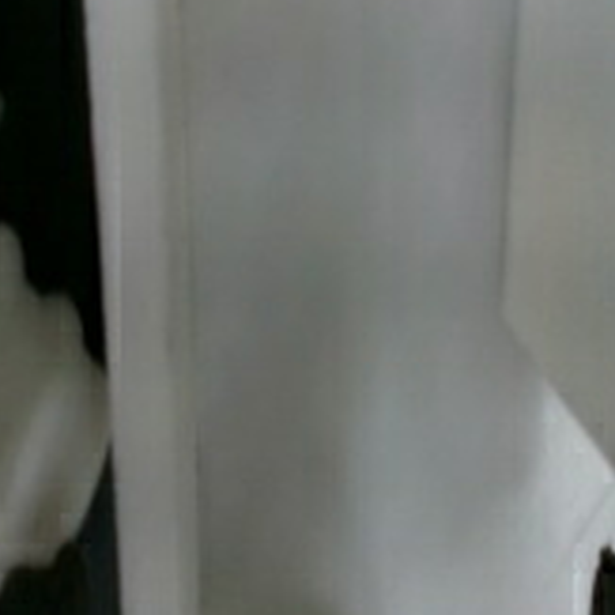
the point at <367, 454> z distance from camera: 97 mm
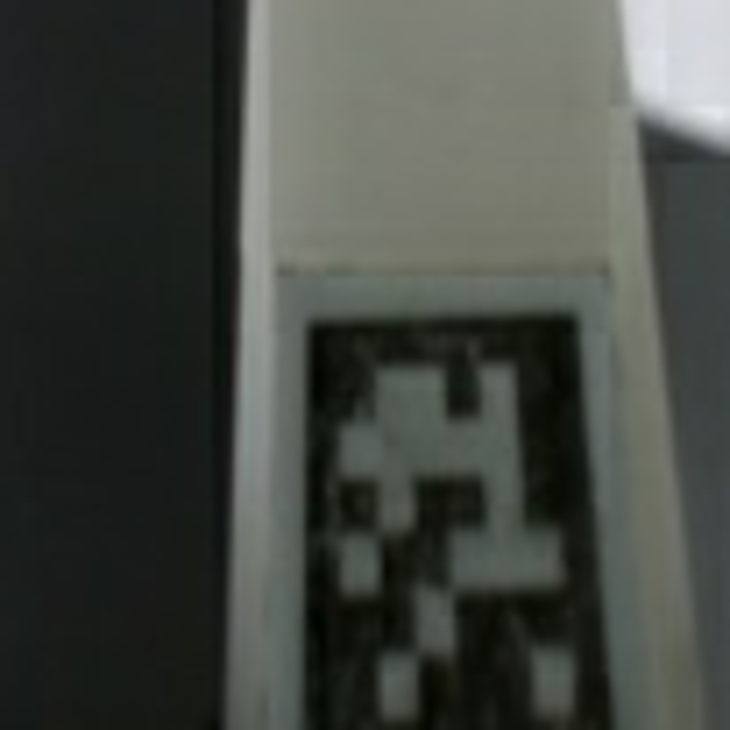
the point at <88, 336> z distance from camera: 280 mm
